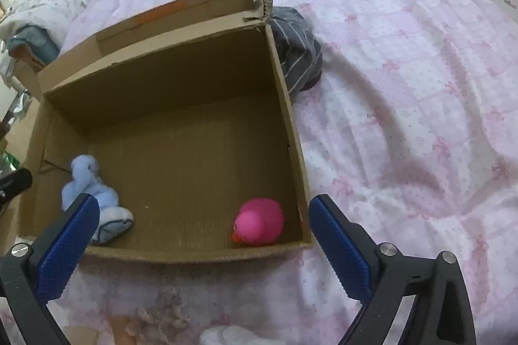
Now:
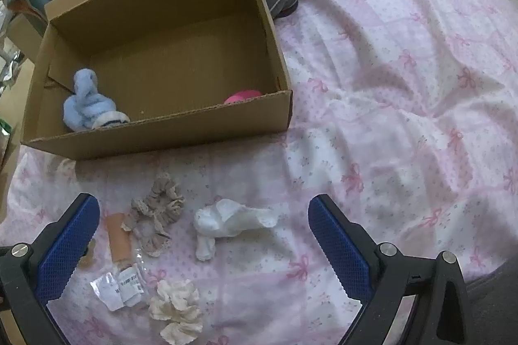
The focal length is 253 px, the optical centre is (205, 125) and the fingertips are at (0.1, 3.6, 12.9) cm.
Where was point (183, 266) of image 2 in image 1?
out of view
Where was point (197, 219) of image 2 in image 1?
[202, 341]
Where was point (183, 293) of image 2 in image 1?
out of view
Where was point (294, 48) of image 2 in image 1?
[317, 139]
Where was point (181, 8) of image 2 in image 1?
[190, 88]
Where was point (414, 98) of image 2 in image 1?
[445, 197]
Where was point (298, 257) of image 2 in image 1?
out of view
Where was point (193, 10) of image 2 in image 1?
[204, 89]
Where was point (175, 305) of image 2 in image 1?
out of view
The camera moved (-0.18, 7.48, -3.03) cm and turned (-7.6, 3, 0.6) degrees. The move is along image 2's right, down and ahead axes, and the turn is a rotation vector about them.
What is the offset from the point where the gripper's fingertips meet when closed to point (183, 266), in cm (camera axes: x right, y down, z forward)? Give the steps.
Same point in image 1: out of view, so can't triangulate
Depth ≈ 20.2 cm
Right of the camera ≈ -2.0 cm
Down from the camera ≈ 12.7 cm
From the fingertips = (right, down, depth) − fingertips = (-2.0, 12.7, 20.2) − (0.1, 3.6, 12.9) = (-2.1, 9.1, 7.3) cm
Would the fingertips close on that exact spot? no
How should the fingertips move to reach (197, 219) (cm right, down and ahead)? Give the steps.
Same point in image 1: (202, 341)
Lens distortion: too large to triangulate
Depth ≈ 19.8 cm
Right of the camera ≈ -0.7 cm
Down from the camera ≈ 7.7 cm
From the fingertips = (right, down, depth) − fingertips = (-0.7, 7.7, 19.8) − (0.1, 3.6, 12.9) = (-0.8, 4.1, 6.9) cm
Would the fingertips close on that exact spot? no
